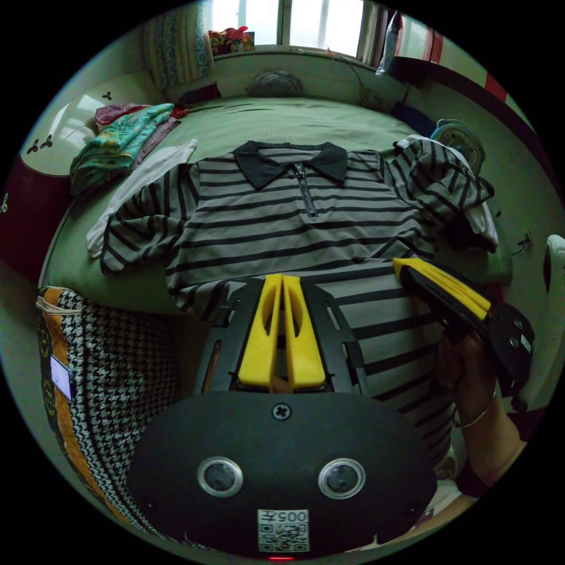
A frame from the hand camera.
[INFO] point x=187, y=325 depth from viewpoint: 74.1 centimeters
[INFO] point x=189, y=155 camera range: 38.3 centimeters
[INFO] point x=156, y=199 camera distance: 29.0 centimeters
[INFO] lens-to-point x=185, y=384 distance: 67.4 centimeters
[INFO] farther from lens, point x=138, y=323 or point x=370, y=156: point x=138, y=323
